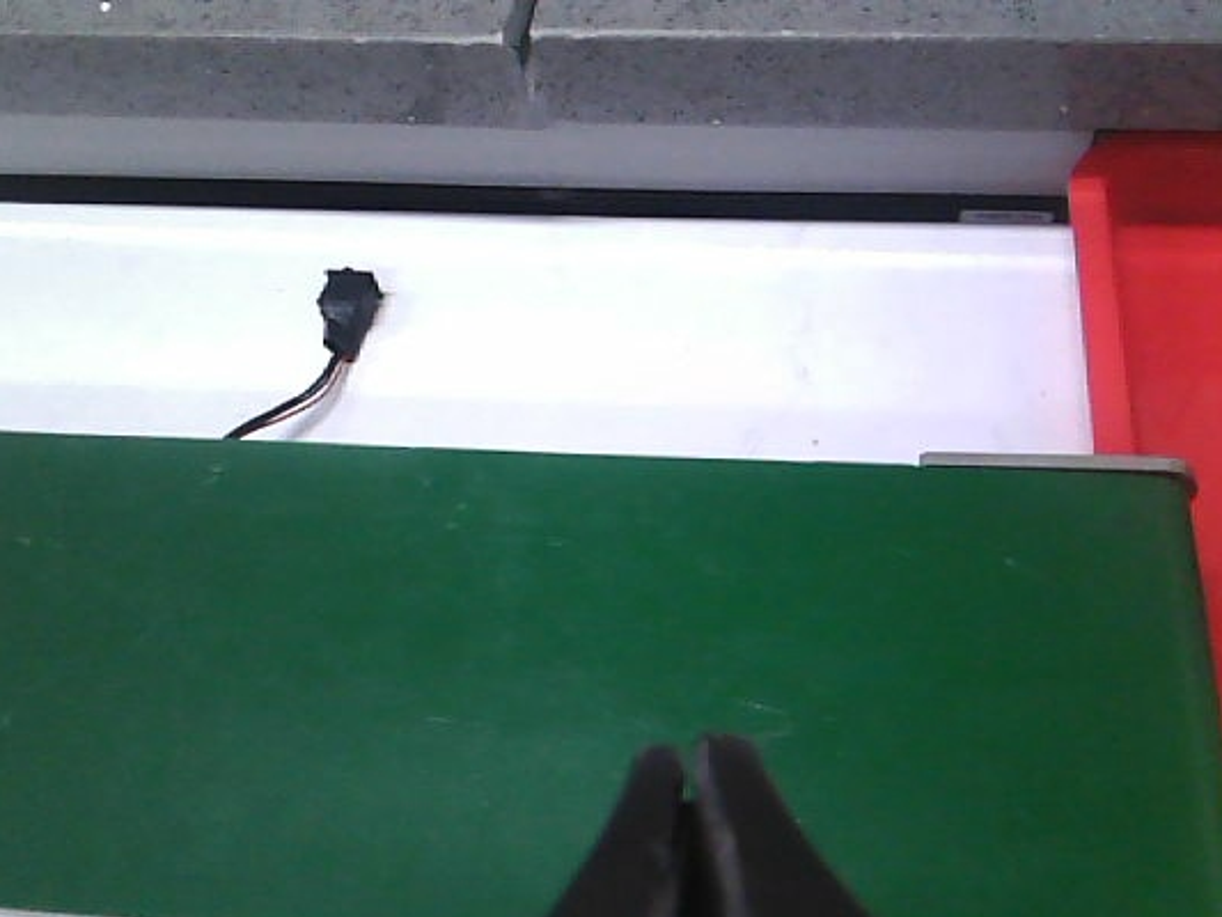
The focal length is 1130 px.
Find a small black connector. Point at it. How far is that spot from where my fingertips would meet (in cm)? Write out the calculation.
Where the fingertips would meet: pixel (711, 834), depth ~ 11.7 cm
Small black connector: pixel (351, 296), depth ~ 46.7 cm
Ahead = object depth - fingertip depth = 46.7 - 11.7 = 35.0 cm
Right of the fingertips ~ -13.9 cm
Down from the fingertips ~ -12.6 cm
Straight-line distance = sqrt(ahead**2 + right**2 + down**2) = sqrt(35.0**2 + (-13.9)**2 + (-12.6)**2) = 39.7 cm
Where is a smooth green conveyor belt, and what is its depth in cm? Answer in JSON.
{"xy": [285, 686], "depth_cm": 31.6}
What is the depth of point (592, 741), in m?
0.30
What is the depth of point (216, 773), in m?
0.30
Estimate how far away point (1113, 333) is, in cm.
40.5
